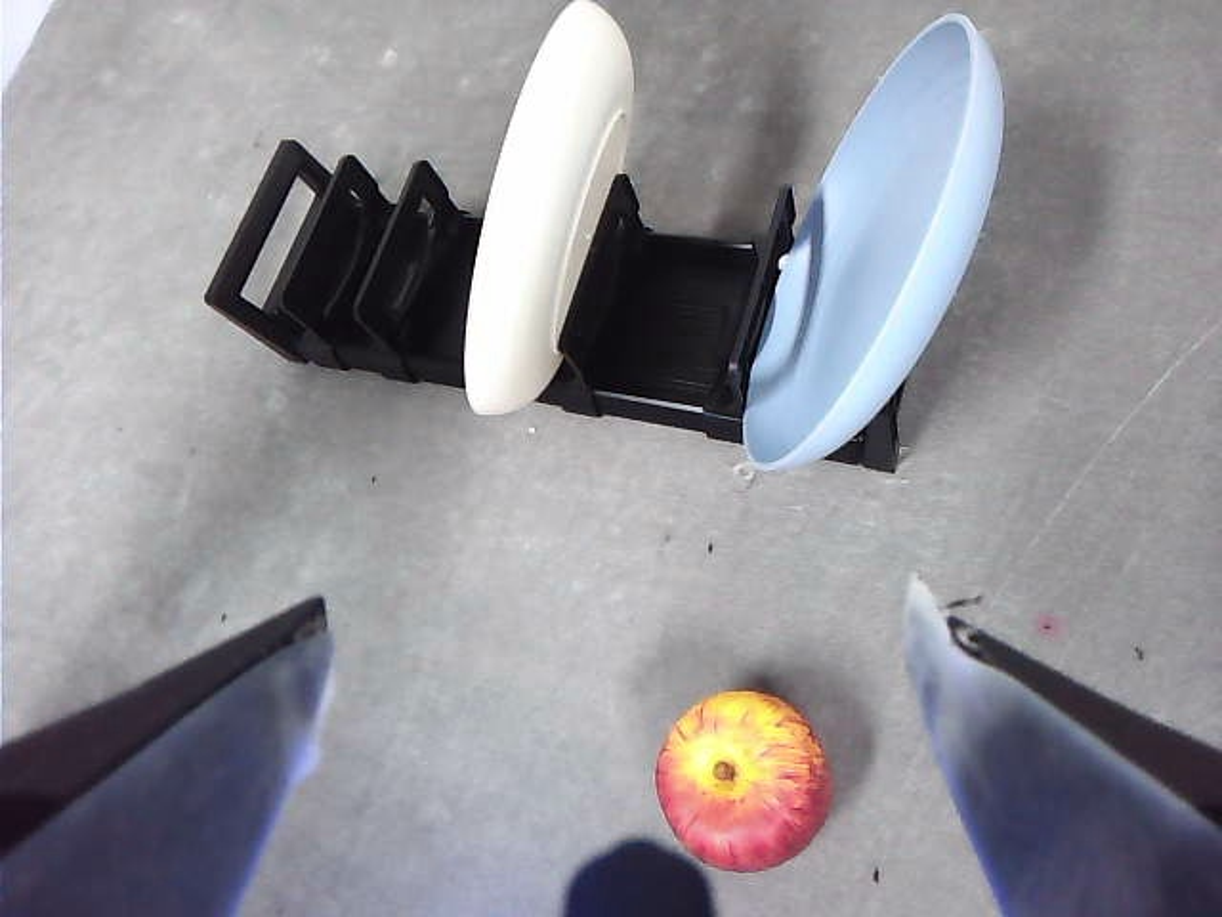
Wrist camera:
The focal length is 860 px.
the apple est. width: 6.9 centimeters.
